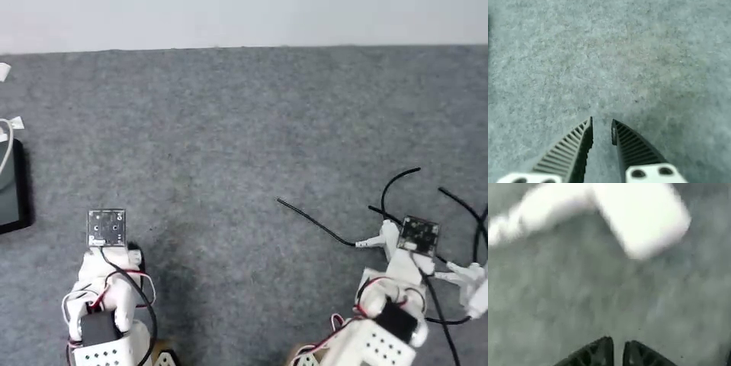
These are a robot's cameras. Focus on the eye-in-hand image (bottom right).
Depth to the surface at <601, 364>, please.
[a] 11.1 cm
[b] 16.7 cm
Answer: a
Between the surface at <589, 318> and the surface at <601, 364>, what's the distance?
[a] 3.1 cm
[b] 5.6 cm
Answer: a
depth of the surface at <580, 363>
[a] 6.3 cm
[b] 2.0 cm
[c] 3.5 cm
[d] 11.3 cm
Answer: d
